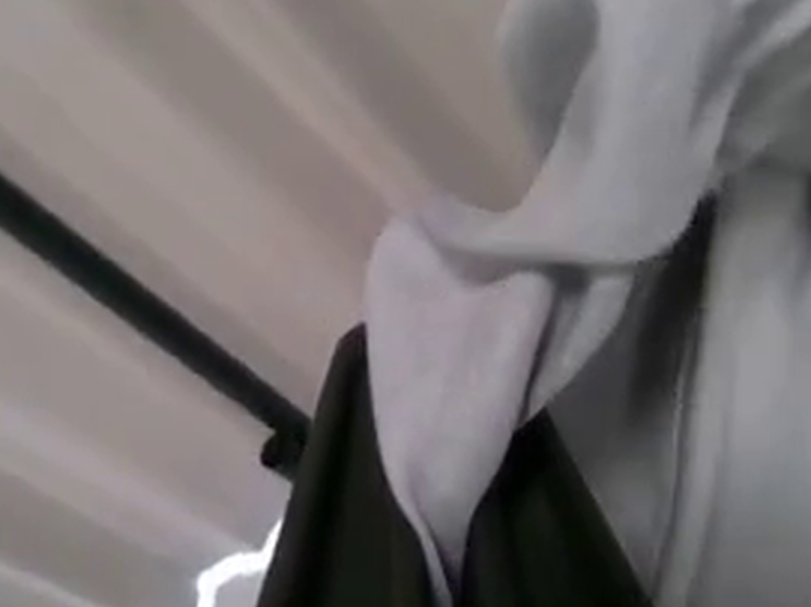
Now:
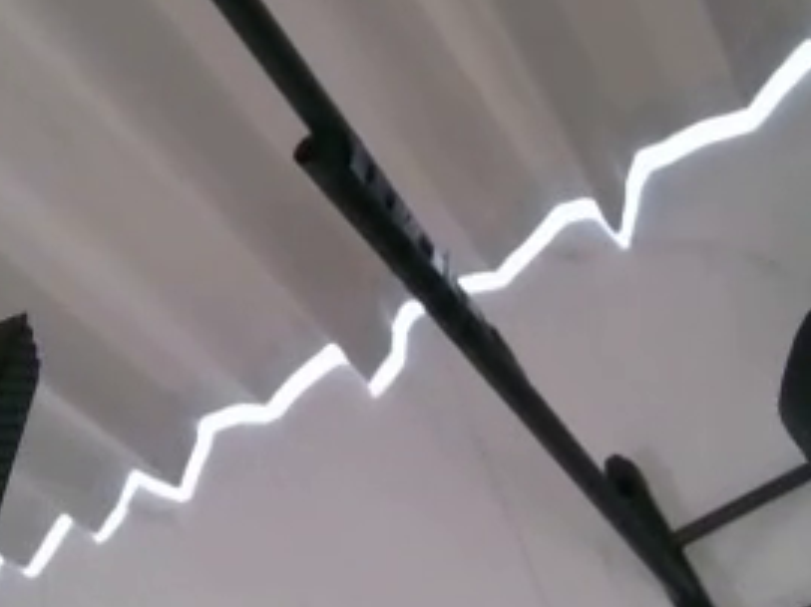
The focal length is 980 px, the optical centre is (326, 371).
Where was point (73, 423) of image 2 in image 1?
[69, 606]
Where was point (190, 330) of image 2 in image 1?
[175, 499]
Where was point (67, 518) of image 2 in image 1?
out of view
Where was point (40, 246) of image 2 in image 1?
[17, 451]
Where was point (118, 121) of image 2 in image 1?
[76, 326]
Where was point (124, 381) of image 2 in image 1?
[117, 558]
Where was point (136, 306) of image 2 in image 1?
[119, 487]
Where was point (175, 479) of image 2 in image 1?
out of view
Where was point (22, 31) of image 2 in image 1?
out of view
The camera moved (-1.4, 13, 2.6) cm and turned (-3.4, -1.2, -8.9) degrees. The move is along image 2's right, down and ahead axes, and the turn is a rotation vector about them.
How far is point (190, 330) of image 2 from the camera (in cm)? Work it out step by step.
Match in image 1: (175, 499)
Lens distortion: small
Corrected for the turn = (175, 499) rotated by (3.4, 1.2, 8.9) degrees = (183, 417)
Disparity in y = 417 - 330 = 87 px
Pixels from centre = 417 - 371 = 46 px
Depth = (focal length * move down - pixels from centre * move ahead) / disparity = (980 * 13 - 46 * 2.6) / 87 = (12740 - 119.6) / 87 = 12620.4 / 87 = 145.1 cm
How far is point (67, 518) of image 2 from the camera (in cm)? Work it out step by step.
Match in image 1: out of view, so can't triangulate
Estimated depth: about 164.3 cm
